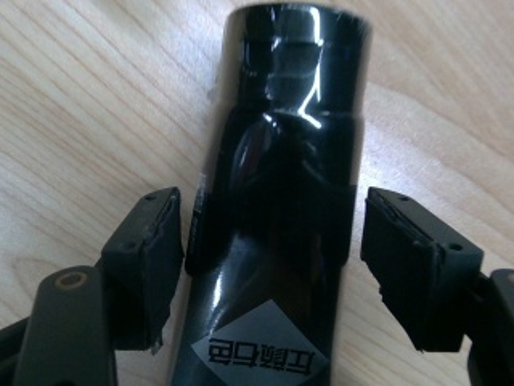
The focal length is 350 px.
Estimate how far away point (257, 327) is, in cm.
9.4
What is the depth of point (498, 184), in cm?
12.3
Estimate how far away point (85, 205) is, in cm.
11.1
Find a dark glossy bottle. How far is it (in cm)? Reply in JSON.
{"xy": [269, 240], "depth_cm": 8.7}
